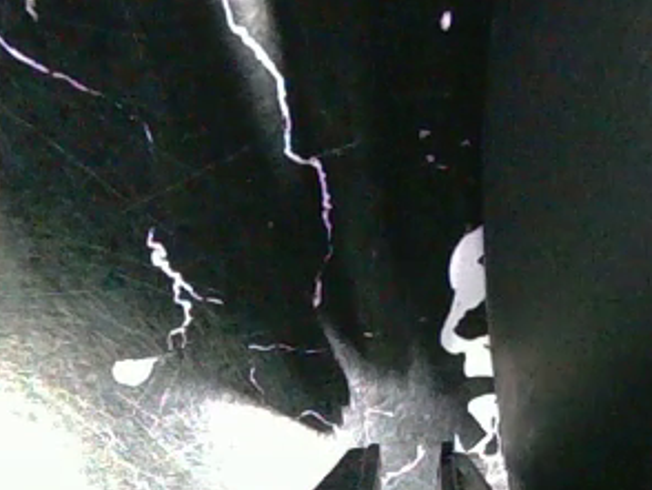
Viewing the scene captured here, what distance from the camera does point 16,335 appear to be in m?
0.115

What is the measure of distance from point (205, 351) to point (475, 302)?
0.150 feet

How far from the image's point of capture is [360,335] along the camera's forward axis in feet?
0.453

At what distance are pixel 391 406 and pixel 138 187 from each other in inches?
2.56

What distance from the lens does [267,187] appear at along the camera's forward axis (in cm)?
11.6

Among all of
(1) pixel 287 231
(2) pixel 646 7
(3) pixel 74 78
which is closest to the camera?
(2) pixel 646 7

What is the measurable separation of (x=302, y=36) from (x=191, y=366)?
0.051 m

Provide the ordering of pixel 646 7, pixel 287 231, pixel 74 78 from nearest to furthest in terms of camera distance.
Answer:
pixel 646 7 → pixel 74 78 → pixel 287 231

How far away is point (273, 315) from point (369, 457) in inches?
1.06

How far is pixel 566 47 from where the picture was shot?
0.300 ft

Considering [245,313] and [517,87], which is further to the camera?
[245,313]

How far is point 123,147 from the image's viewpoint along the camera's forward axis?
0.345 feet

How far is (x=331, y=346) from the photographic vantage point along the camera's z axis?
137mm

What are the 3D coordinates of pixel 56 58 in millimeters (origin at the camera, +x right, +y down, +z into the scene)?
(-28, -19, 97)

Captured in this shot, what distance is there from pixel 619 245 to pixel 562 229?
1.3 centimetres

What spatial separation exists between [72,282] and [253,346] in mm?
30

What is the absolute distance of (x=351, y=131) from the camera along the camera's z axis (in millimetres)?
116

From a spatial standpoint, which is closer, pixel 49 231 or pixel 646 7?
pixel 646 7

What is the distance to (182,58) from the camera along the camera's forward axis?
0.102m

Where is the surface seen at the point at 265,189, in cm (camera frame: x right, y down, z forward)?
(-0.8, -0.7, 11.6)

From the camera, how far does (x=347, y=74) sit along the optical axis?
0.362 feet

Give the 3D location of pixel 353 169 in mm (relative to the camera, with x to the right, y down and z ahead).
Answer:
(4, -10, 119)
